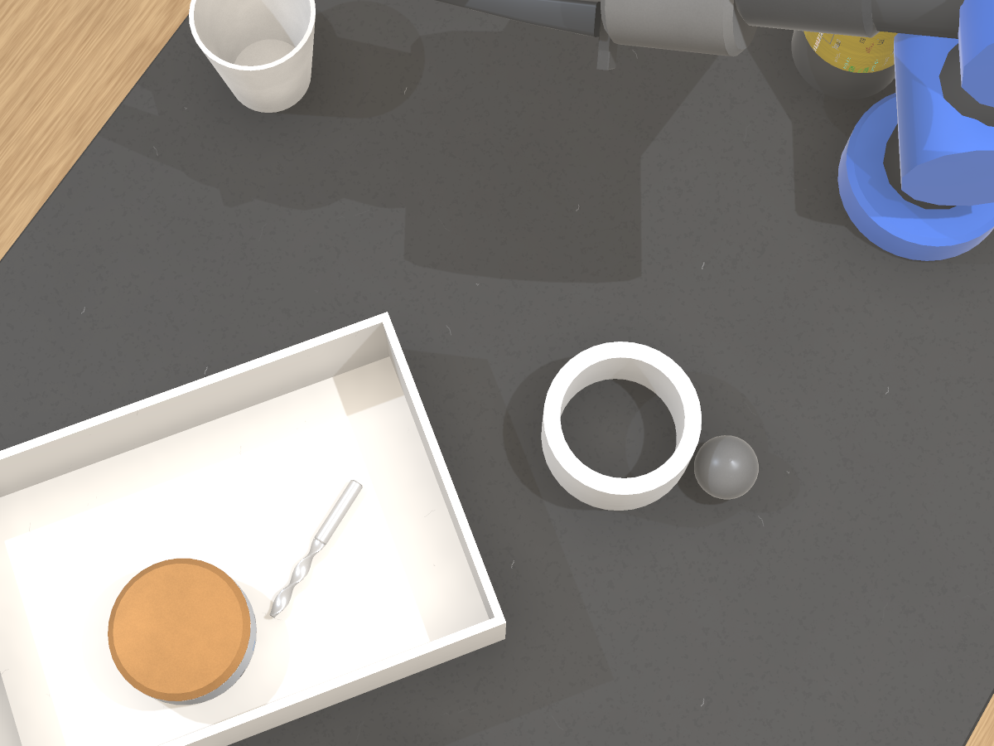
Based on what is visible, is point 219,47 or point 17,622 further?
point 219,47

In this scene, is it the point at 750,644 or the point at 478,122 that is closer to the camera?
the point at 750,644

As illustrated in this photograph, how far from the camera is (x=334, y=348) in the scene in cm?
101.4

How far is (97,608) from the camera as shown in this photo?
102.5 centimetres

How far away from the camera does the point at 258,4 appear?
3.596 feet

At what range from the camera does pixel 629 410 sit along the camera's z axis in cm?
106.4

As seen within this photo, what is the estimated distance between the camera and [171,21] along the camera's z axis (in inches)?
80.26

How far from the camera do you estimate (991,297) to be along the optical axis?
1085 mm

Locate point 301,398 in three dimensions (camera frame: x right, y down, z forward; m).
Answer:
(-0.125, 0.016, 1.062)

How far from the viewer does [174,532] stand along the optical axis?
3.405 ft

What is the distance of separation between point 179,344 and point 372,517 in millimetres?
171

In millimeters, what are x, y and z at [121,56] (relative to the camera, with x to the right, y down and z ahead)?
(-457, -385, 2025)

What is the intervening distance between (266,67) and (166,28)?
1060 mm

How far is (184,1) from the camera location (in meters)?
2.05

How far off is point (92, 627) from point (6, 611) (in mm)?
55

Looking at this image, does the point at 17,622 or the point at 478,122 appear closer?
the point at 17,622

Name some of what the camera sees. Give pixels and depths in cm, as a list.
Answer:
- ball [726, 467]: 101.3 cm

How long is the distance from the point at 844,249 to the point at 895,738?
0.32m
